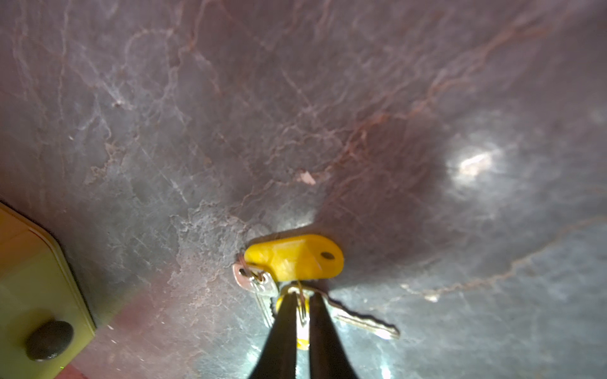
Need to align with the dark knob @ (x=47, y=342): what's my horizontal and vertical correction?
Left by 223 mm, down by 112 mm
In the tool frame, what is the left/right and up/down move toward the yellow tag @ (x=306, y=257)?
Right by 2 mm, up by 22 mm
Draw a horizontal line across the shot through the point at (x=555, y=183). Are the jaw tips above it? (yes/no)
No
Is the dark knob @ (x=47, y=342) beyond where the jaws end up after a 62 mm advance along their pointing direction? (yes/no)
No
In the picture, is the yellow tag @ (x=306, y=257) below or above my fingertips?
Above
